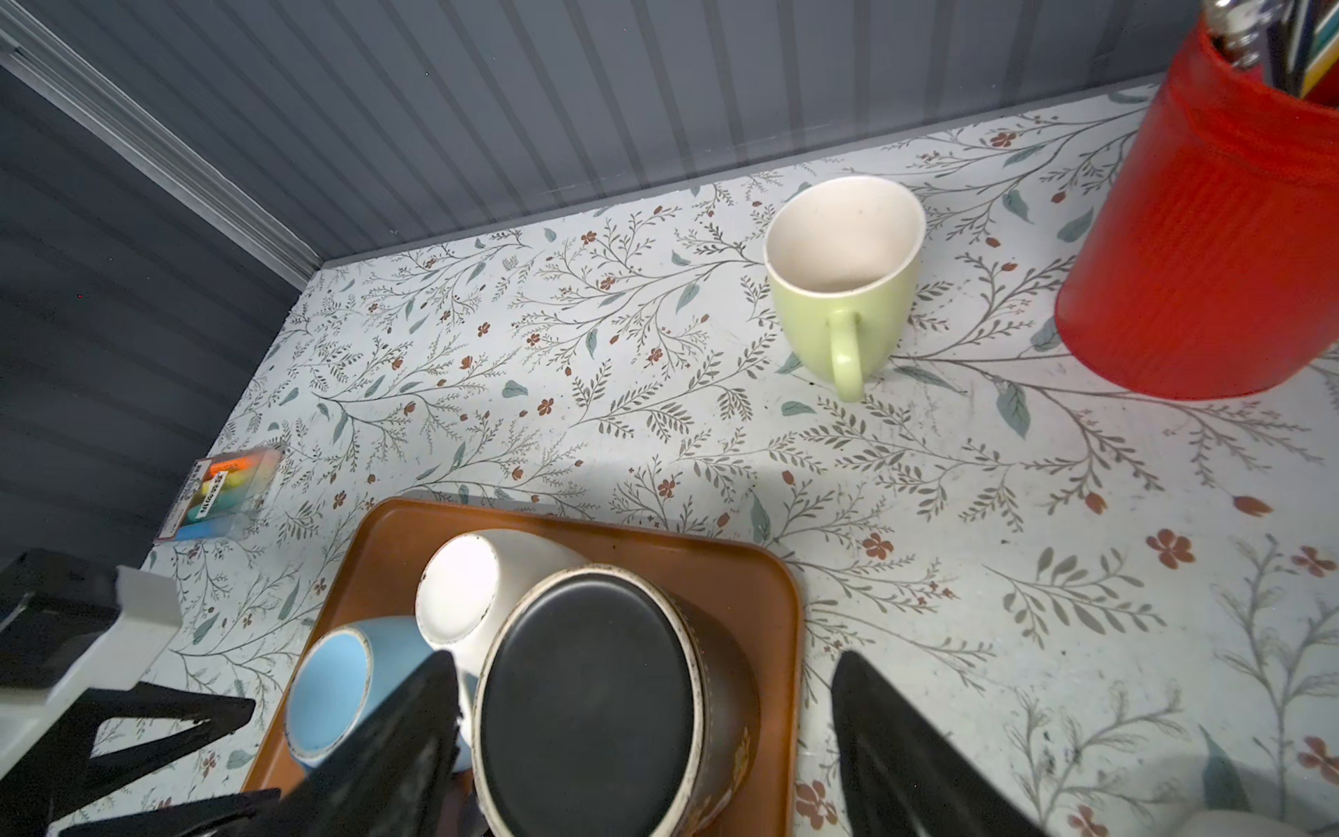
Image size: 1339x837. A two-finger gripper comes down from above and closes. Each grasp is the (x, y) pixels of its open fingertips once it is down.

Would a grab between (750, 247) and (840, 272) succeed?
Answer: Yes

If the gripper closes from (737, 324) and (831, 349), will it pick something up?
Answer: No

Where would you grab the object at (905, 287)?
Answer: [[764, 276], [925, 291]]

